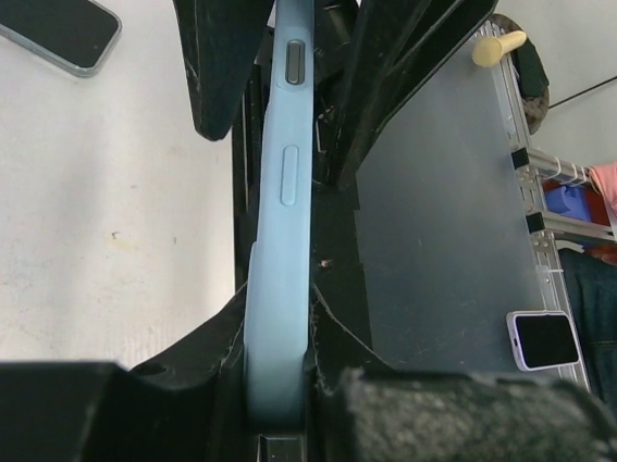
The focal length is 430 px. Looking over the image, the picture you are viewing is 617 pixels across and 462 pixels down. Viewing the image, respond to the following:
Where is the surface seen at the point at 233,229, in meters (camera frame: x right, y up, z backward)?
(-0.072, 0.001, -0.407)

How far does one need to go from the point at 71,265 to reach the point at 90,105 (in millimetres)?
141

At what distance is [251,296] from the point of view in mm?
92

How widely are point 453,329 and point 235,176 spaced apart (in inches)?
13.12

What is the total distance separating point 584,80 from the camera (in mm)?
2059

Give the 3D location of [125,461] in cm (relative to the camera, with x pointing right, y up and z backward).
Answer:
(-1.7, -2.1, -3.8)

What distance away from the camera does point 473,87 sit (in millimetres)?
753

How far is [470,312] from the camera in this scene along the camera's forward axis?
1.874 feet

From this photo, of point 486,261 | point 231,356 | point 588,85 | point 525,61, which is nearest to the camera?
point 231,356

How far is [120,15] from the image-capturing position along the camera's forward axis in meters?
0.40

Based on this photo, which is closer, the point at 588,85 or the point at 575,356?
the point at 575,356

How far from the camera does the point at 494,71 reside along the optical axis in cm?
81.4

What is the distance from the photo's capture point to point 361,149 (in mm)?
126

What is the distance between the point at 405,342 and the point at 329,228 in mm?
159

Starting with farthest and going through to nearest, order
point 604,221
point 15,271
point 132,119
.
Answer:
point 604,221 > point 132,119 > point 15,271

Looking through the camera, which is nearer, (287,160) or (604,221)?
(287,160)

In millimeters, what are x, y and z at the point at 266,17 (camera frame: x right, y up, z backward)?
(-15, 74, -149)

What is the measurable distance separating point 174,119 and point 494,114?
592 millimetres

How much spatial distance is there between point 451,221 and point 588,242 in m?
0.44

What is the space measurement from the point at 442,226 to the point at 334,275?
0.697 feet

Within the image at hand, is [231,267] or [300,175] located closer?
[300,175]

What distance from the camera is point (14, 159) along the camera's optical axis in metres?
0.32

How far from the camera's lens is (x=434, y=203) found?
59.5 centimetres
